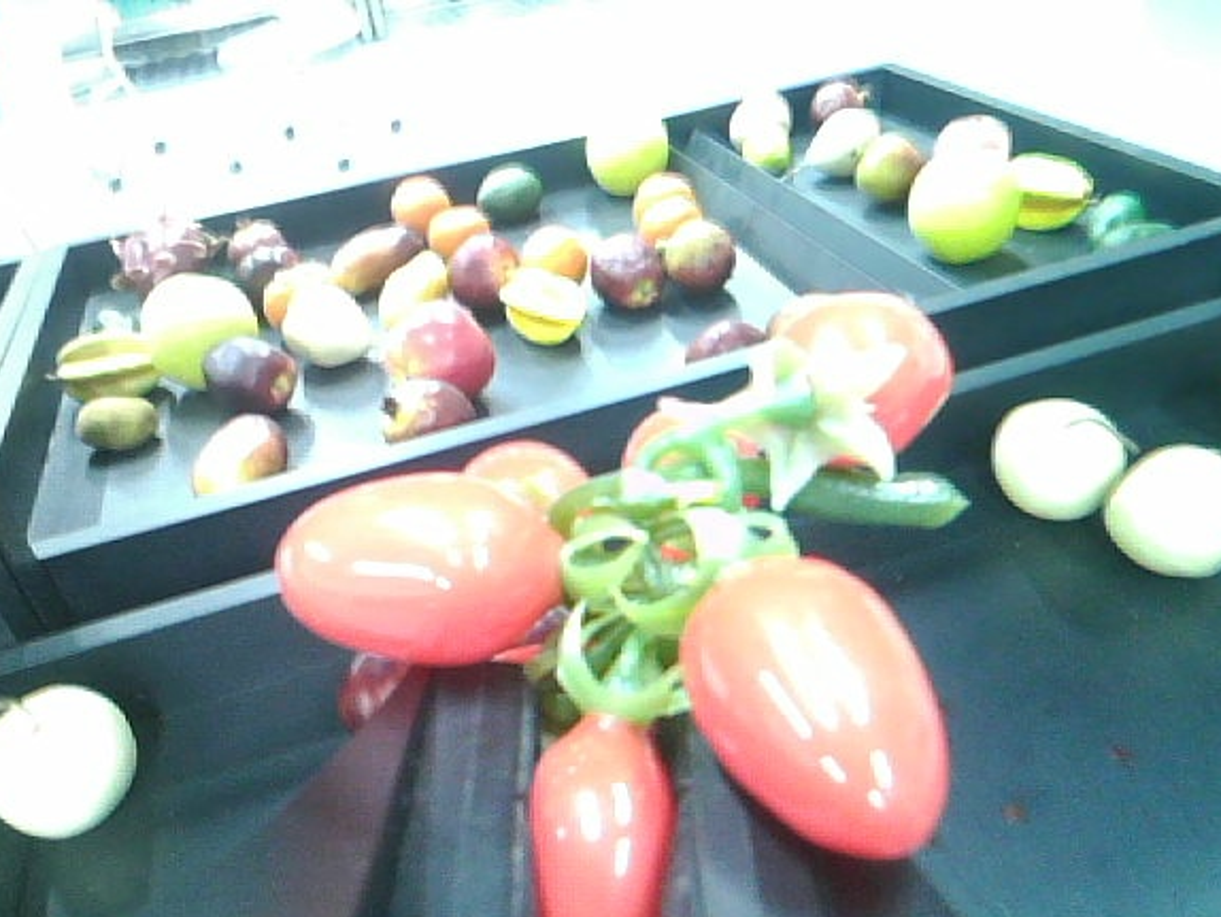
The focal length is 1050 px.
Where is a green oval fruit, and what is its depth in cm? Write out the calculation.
Pixel: (109, 424)
Opposite edges: (116, 396), (116, 449)
Size in pixels = 449 − 396 = 53 px
Real size ≈ 5.1 cm
Depth = focal length × real size ÷ size in pixels = 1050 × 5.1 ÷ 53 = 101.0 cm
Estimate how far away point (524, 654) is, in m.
0.124
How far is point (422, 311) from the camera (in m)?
0.973
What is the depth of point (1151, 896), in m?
0.510
